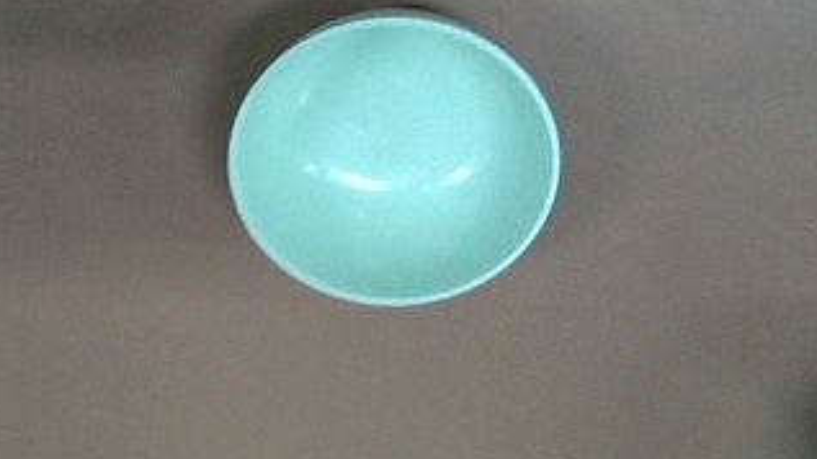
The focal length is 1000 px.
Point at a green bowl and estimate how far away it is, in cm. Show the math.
Pixel: (395, 163)
Edge pixels: (285, 52), (502, 269)
Size in pixels = √((502 − 285)² + (269 − 52)²) = 307 px
Real size ≈ 13.3 cm
Depth = focal length × real size / size in pixels = 1000 × 13.3 / 307 = 43.3 cm
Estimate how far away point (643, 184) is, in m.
0.47
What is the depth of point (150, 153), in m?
0.48
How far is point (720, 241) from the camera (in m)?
0.48
